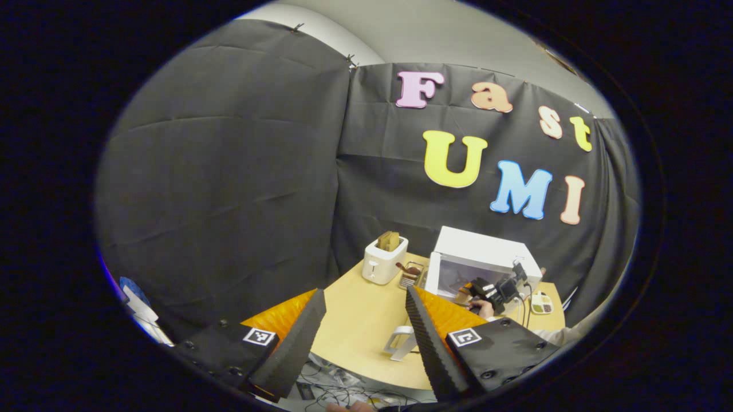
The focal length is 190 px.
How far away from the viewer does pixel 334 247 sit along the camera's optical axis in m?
1.26

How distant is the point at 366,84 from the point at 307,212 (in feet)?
3.36

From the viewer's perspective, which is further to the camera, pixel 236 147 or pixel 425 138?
pixel 425 138

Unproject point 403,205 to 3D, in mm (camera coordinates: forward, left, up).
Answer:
(1038, -196, 31)

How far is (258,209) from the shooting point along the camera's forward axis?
707 millimetres

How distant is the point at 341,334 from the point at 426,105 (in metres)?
1.32

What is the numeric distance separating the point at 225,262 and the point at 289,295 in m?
0.49

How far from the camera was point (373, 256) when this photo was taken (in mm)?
718

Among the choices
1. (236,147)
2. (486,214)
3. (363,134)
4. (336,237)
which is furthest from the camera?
(336,237)

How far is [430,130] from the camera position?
0.91 m

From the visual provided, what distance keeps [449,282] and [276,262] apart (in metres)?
0.82

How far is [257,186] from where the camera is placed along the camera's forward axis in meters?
0.68

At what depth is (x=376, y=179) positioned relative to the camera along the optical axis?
105.9 centimetres

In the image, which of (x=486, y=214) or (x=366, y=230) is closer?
(x=486, y=214)

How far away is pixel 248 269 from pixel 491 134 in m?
1.50

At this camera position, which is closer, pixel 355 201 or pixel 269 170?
pixel 269 170

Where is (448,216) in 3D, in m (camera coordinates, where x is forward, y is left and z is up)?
(0.966, -0.444, -0.036)

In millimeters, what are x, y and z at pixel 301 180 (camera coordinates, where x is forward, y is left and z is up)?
(886, 349, 175)

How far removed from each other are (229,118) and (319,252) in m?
0.98

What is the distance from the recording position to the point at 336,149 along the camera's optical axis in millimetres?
1044

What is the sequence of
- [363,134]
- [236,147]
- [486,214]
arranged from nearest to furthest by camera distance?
1. [236,147]
2. [486,214]
3. [363,134]

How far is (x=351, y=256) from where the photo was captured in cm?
122.6

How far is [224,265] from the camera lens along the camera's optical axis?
575mm
